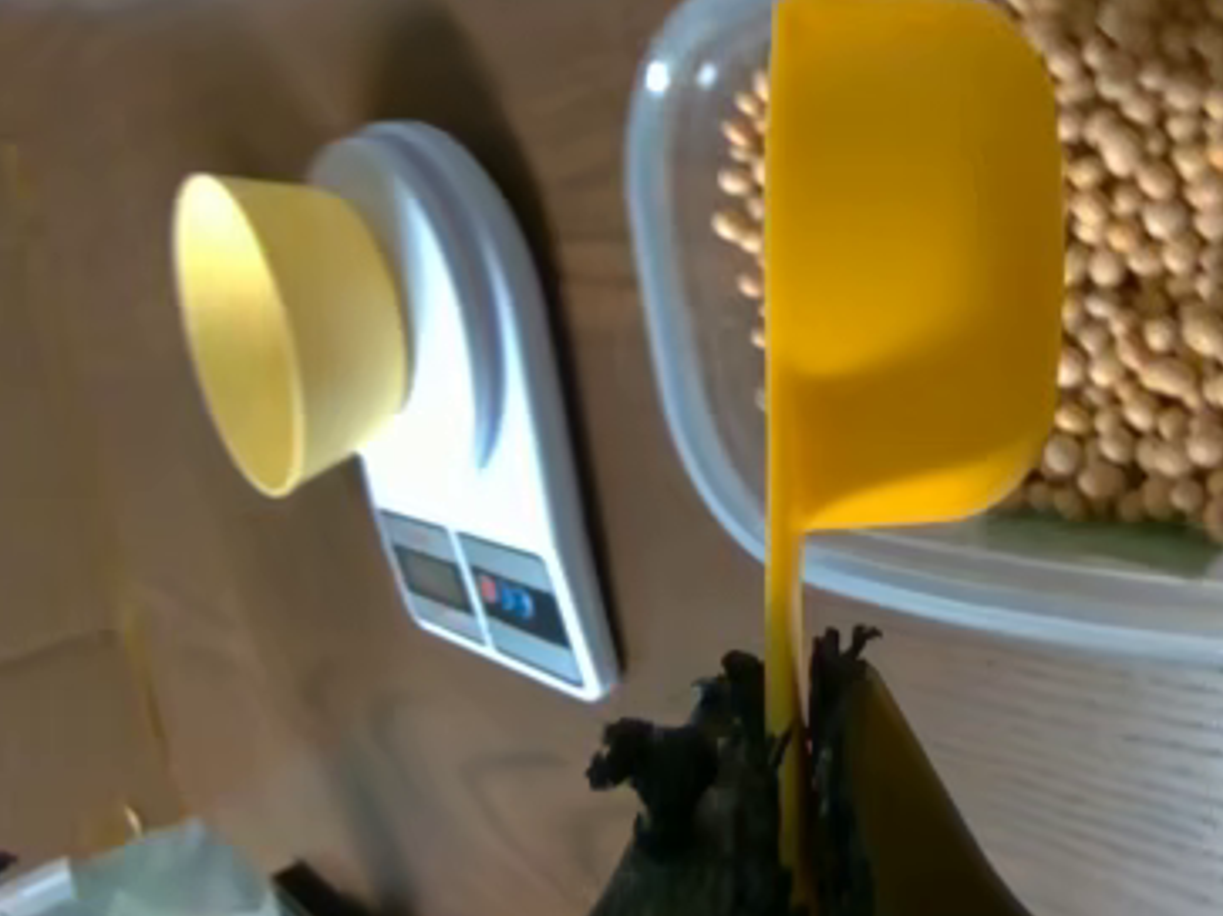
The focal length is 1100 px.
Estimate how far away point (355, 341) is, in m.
0.374
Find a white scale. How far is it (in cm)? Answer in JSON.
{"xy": [469, 463], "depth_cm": 39.6}
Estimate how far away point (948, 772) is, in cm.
30.2
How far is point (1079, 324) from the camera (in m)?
0.189
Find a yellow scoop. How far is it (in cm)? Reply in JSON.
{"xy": [887, 301], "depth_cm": 10.5}
